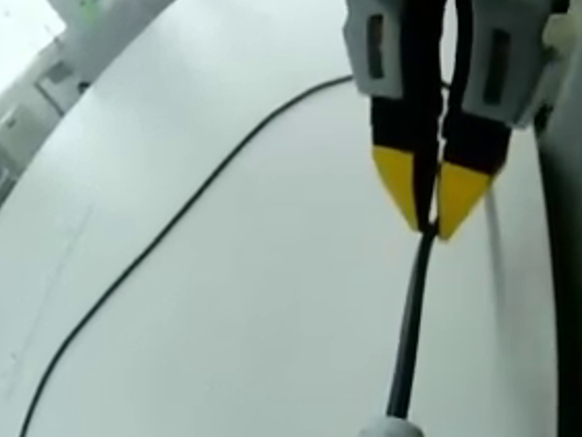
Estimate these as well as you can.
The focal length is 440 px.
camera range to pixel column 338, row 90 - 45.3 centimeters.
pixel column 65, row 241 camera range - 57.9 centimeters.
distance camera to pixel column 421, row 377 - 21.8 centimeters.
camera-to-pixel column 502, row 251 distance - 24.2 centimeters.
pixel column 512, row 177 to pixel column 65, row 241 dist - 57.2 centimeters.
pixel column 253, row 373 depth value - 27.6 centimeters.
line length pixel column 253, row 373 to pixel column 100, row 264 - 28.5 centimeters.
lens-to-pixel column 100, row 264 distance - 47.5 centimeters.
